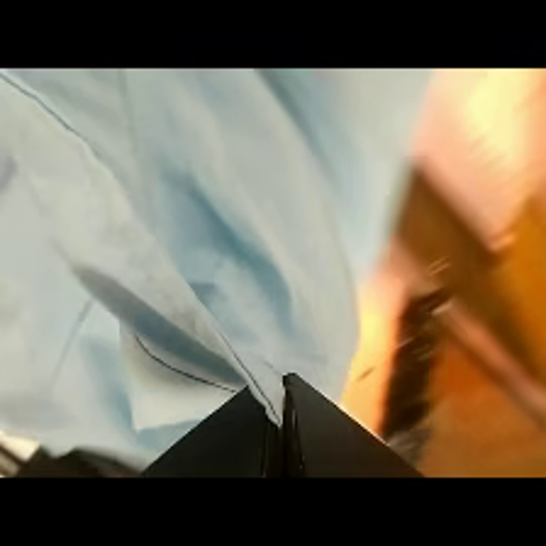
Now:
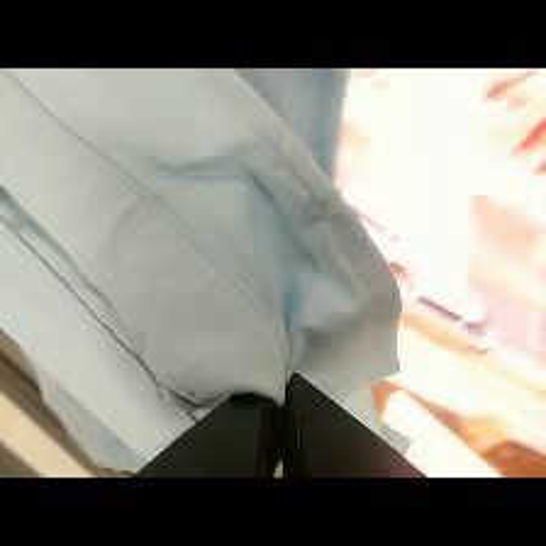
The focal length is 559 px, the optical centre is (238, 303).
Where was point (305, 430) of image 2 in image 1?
on the gripper
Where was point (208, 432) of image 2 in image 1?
on the gripper
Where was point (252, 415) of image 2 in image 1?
on the gripper
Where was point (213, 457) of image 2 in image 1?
on the gripper
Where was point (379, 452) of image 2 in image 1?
on the gripper
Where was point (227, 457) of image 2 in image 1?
on the gripper
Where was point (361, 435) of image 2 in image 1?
on the gripper
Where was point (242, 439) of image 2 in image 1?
on the gripper
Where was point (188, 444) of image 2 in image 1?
on the gripper
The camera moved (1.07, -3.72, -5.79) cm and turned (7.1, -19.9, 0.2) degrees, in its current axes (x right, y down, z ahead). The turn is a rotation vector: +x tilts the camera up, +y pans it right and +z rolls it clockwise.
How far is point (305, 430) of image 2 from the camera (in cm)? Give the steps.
Same point in image 1: it moves with the camera, so can't triangulate
Depth by eye ≈ 12.5 cm
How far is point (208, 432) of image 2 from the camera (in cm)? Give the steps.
Same point in image 1: it moves with the camera, so can't triangulate
Depth by eye ≈ 12.0 cm
